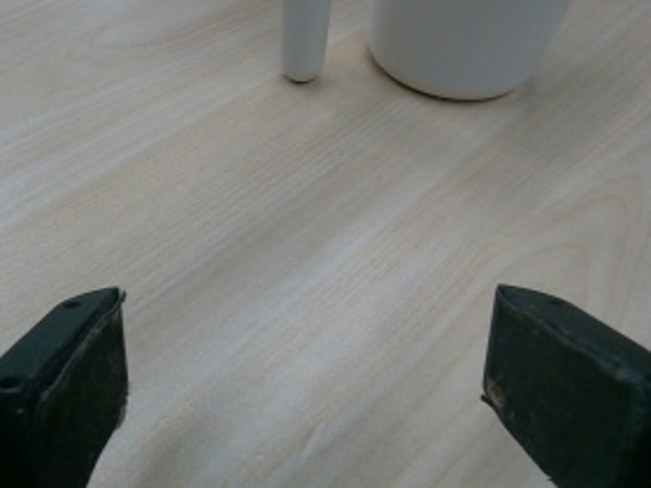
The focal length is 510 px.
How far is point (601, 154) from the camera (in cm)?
18.8
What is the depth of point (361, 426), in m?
0.127
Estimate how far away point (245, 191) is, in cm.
17.1
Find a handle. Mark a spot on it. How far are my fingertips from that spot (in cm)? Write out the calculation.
Where the fingertips would meet: pixel (310, 312), depth ≈ 11.4 cm
Handle: pixel (303, 24), depth ≈ 18.2 cm
Forward = object depth - fingertip depth = 18.2 - 11.4 = 6.8 cm
Right of the fingertips ≈ 0.3 cm
Down from the fingertips ≈ -10.0 cm
Distance = √(forward² + right² + down²) = √(6.8² + 0.3² + (-10.0)²) = 12.1 cm
